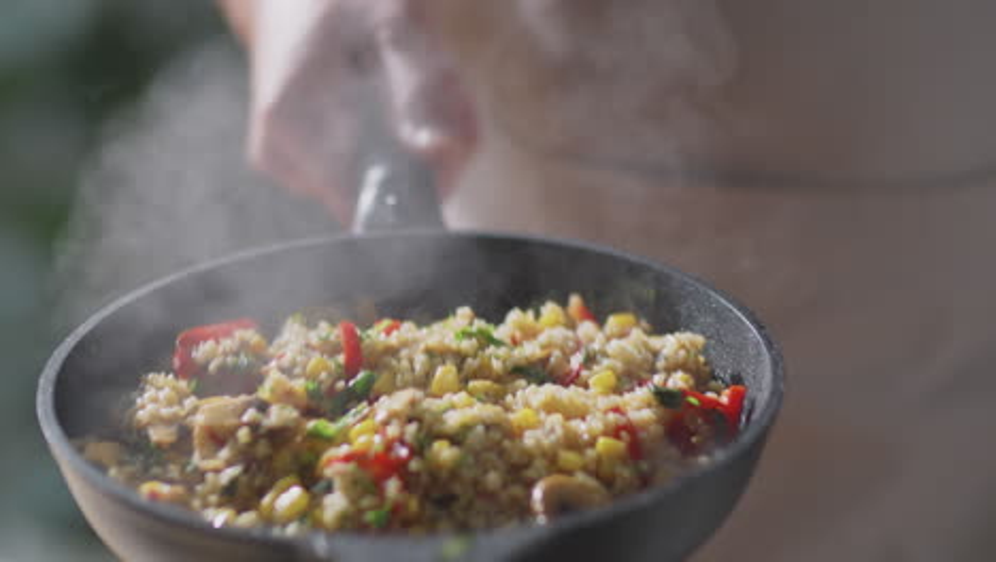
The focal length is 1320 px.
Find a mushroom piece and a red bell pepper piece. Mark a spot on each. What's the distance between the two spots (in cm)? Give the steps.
Mushroom piece: at (565, 497), depth ≈ 40.8 cm
Red bell pepper piece: at (198, 337), depth ≈ 49.7 cm
Offset across the image ≈ 14.1 cm
Depth offset = 49.7 - 40.8 = 8.9 cm
Straight-line distance = √(offset across the image² + depth offset²) = √(14.1² + 8.9²) = 16.7 cm
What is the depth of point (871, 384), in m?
0.620
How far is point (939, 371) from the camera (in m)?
0.619
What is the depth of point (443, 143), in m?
0.561
